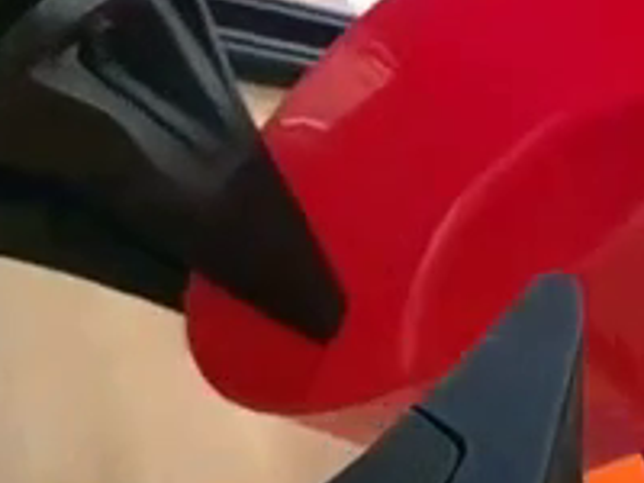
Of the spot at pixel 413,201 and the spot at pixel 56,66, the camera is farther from the spot at pixel 413,201.
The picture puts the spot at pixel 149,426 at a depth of 16.9 inches.
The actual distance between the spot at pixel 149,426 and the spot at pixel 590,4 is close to 10.5 inches.
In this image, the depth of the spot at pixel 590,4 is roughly 8.8 inches.
